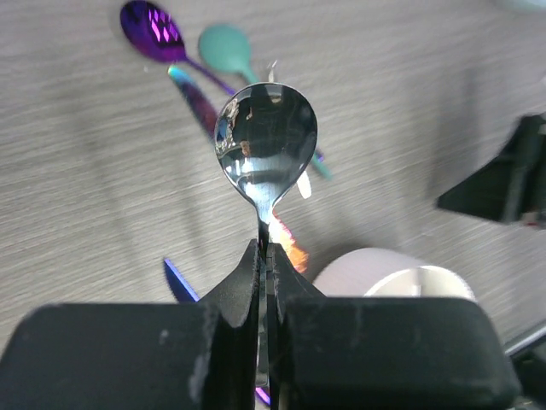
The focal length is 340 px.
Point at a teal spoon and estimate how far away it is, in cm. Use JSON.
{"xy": [226, 47], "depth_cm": 29.0}
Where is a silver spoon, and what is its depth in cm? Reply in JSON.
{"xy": [266, 145], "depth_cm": 12.5}
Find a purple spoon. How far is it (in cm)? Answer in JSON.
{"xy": [154, 29], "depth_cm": 25.5}
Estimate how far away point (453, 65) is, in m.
0.38
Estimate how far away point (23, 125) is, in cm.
25.4
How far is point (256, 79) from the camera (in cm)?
30.4
